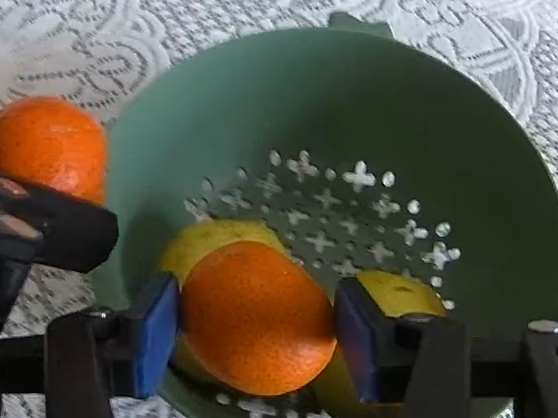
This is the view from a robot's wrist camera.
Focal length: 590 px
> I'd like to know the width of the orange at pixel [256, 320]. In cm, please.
Around 4.1 centimetres across.
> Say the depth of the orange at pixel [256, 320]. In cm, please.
The orange at pixel [256, 320] sits about 13.3 centimetres away.
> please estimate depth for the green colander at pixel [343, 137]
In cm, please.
I'd say 31.7 centimetres.
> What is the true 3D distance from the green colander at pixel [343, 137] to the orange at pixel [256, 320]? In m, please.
approx 0.195 metres
